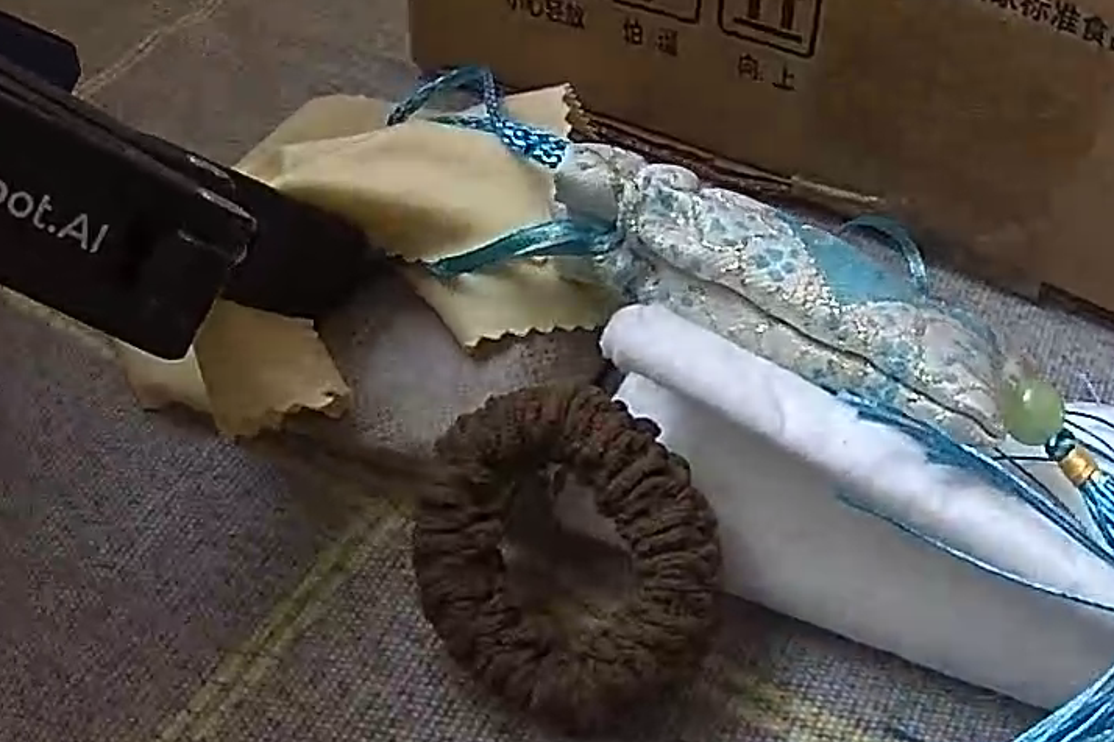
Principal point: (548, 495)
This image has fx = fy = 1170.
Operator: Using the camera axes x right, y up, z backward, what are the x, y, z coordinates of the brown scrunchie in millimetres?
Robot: (7, -11, -162)
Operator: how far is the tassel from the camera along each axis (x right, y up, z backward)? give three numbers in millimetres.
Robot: (67, -26, -129)
